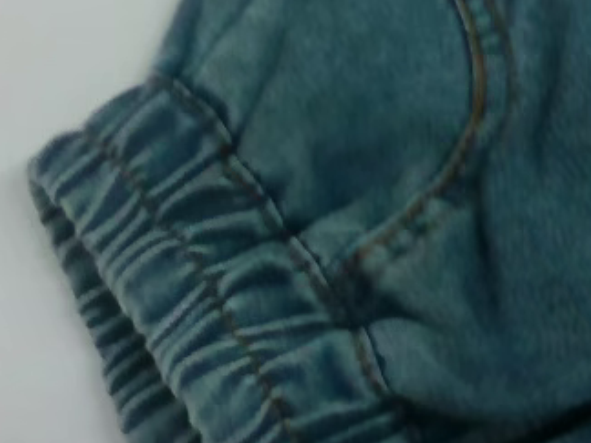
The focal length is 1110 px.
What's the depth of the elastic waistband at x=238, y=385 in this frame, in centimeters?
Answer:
Its depth is about 24.2 centimeters.
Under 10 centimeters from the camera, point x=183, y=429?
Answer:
No
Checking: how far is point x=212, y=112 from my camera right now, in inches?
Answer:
I'd estimate 10.6 inches.
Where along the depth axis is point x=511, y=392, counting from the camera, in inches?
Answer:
I'd estimate 9.5 inches.
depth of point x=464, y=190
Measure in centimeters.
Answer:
Around 26.4 centimeters.
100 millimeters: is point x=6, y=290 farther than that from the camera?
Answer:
Yes
